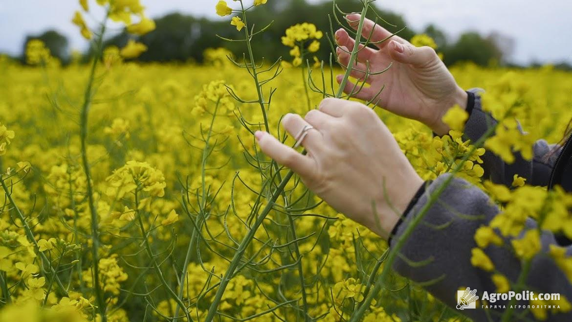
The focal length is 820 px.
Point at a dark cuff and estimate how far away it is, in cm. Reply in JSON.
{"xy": [407, 210], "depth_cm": 64.8}
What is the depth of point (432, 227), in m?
0.641
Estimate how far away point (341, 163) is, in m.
0.634
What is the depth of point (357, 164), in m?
0.635
